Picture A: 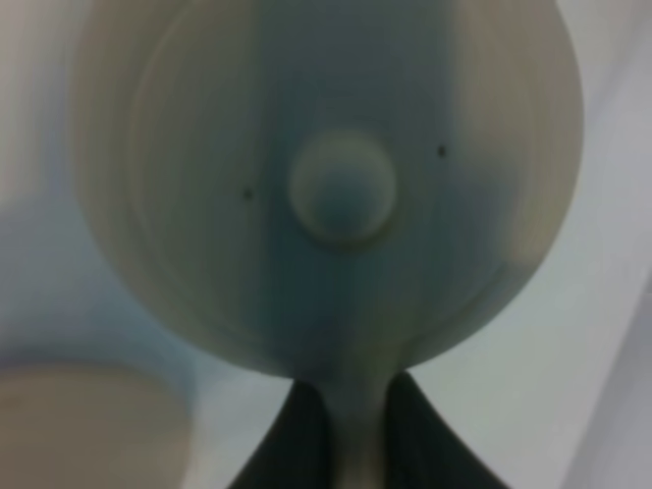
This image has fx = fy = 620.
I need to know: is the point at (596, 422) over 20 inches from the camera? No
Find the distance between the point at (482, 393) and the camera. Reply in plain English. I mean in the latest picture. It's 12.9 inches away.
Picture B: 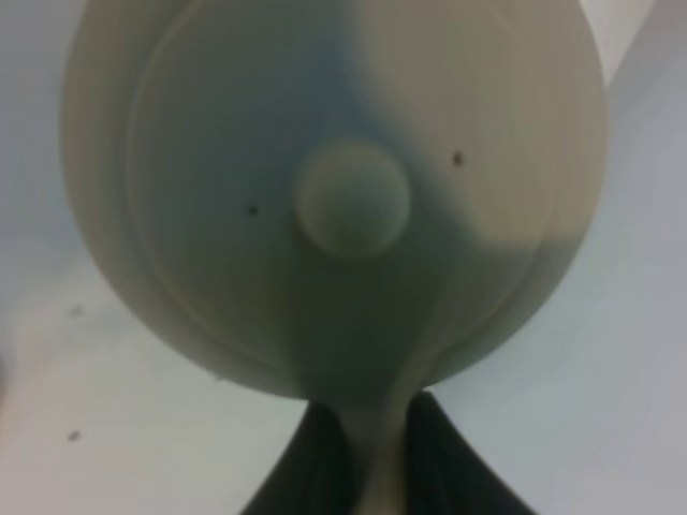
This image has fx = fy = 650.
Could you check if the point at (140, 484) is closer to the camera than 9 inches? No
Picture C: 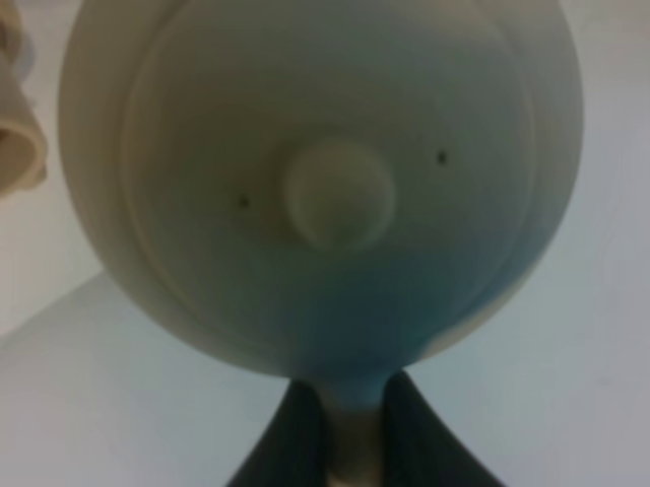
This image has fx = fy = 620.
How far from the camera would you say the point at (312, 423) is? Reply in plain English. 3.7 inches or so.
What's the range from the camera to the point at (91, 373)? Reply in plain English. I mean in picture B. Maybe 9.2 inches.
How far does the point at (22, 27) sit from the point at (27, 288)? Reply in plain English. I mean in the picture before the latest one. It comes to 3.2 inches.
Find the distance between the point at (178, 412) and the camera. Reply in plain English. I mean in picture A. I'd estimate 8.6 inches.
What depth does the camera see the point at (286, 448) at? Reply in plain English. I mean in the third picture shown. Roughly 3.5 inches.
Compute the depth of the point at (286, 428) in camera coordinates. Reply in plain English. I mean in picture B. I'd say 13.5 inches.
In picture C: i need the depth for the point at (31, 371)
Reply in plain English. I'd estimate 18.1 inches.
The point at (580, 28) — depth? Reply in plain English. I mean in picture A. Its depth is about 9.1 inches.
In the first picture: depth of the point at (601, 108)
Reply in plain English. Looks like 10.3 inches.
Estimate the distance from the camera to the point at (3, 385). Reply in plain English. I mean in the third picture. 18.3 inches.
